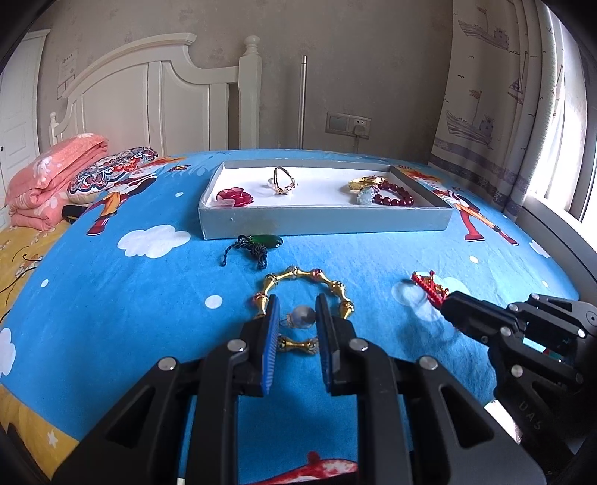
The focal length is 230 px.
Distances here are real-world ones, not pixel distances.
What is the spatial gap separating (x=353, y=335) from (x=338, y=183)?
0.296 m

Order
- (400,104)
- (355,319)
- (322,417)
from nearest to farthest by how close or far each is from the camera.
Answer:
1. (322,417)
2. (355,319)
3. (400,104)

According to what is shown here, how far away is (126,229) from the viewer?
0.720 ft

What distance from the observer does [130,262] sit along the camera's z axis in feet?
0.576

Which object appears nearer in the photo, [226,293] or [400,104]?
[226,293]

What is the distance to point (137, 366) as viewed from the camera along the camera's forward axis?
10.0 centimetres

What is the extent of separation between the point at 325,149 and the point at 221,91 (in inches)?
18.95

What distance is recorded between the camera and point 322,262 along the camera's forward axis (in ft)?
0.637

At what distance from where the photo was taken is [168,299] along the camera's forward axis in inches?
5.80

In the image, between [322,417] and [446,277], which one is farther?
[446,277]

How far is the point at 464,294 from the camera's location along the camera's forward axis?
119 mm

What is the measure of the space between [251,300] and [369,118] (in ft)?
2.900

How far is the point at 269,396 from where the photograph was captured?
0.101 m

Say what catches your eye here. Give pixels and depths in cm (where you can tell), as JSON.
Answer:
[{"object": "tray", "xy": [325, 220], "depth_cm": 22.0}, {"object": "cord bracelet", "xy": [429, 289]}, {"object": "pendant", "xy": [261, 244], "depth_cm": 20.0}, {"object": "gold bracelet", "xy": [310, 289]}]

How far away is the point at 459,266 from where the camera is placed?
19.9cm

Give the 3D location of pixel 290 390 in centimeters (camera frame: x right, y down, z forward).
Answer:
(-0.4, 7.6, 10.5)

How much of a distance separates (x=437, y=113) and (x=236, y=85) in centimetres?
81.8

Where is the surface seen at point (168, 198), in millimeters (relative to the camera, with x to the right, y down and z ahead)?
(-185, -68, 289)
